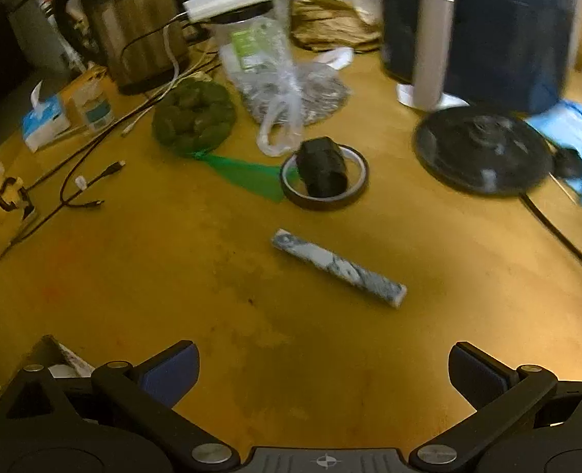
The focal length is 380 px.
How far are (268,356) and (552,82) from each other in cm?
42.8

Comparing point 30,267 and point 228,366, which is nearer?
point 228,366

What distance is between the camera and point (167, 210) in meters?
0.392

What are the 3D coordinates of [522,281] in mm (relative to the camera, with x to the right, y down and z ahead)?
(184, 35, 266)

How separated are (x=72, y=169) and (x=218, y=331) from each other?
37.7cm

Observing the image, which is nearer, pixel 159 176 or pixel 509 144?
pixel 509 144

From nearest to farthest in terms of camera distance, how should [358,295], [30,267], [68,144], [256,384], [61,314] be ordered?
[256,384] < [358,295] < [61,314] < [30,267] < [68,144]

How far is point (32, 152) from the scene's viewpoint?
23.02 inches

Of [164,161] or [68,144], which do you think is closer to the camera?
[164,161]

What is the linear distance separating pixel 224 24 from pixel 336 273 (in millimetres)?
399

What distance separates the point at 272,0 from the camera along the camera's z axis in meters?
0.480

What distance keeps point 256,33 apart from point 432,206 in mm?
340

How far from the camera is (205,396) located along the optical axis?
25.7 cm

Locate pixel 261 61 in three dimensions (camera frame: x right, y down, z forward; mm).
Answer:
(-48, -255, 522)

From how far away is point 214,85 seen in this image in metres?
0.475

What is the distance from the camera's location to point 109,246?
0.376 m

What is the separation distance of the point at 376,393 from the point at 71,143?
0.596 m

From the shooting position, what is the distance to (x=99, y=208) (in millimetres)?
422

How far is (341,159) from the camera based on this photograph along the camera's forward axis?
1.137 feet

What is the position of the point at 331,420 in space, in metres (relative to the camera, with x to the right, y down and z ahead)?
(0.025, 0.121, 0.231)

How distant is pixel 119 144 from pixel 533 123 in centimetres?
55.1

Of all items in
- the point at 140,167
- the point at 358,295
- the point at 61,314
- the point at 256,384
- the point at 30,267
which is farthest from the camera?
the point at 140,167

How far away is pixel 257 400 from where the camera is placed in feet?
0.817
